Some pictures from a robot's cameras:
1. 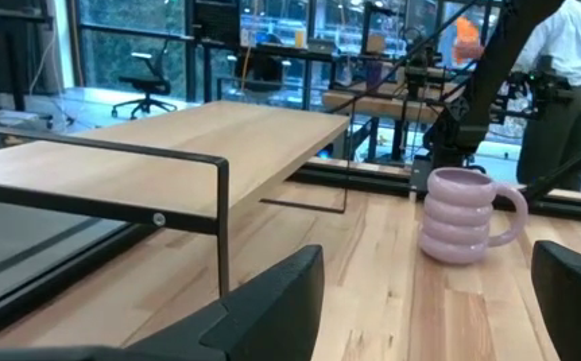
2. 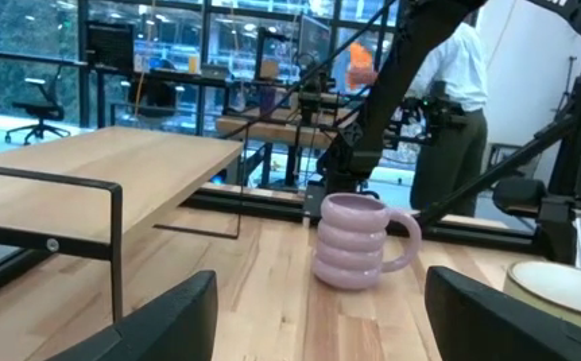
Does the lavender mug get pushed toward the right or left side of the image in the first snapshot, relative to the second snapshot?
right
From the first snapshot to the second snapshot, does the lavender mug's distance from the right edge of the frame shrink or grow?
grow
